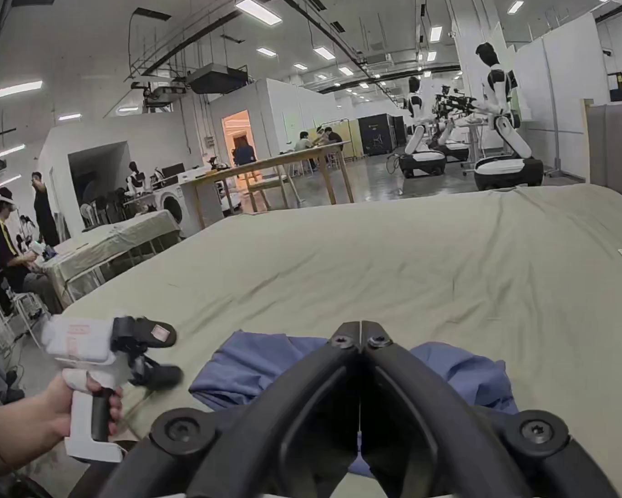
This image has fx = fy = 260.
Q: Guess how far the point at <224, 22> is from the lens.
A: 3.58 m
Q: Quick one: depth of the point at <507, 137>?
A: 1.78 m
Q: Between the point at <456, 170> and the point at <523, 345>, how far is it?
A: 4.07 m
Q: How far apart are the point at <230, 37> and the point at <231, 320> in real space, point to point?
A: 9.39 m
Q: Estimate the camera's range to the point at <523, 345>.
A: 0.26 m
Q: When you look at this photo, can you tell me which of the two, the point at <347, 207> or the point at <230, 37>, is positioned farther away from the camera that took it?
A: the point at <230, 37>
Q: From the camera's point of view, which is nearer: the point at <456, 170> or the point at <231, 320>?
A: the point at <231, 320>
